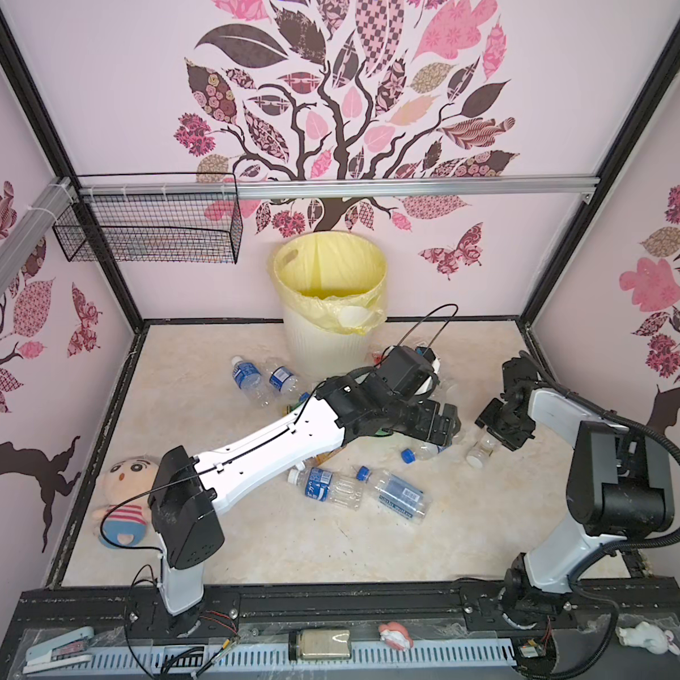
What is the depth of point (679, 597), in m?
0.77
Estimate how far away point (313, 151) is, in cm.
89.6
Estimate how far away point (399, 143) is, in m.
0.89
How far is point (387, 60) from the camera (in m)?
0.77
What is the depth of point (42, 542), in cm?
84.0
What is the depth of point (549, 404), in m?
0.65
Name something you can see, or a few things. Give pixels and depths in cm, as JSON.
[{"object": "white plush toy", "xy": [645, 636], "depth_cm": 70.3}, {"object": "pink white small toy", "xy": [395, 636], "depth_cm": 68.4}, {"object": "black wire basket", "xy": [118, 217], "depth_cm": 96.0}, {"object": "beige rectangular box", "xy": [312, 642], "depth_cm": 69.0}]
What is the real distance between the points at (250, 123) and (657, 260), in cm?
86.4
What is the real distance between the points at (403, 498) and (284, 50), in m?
0.89
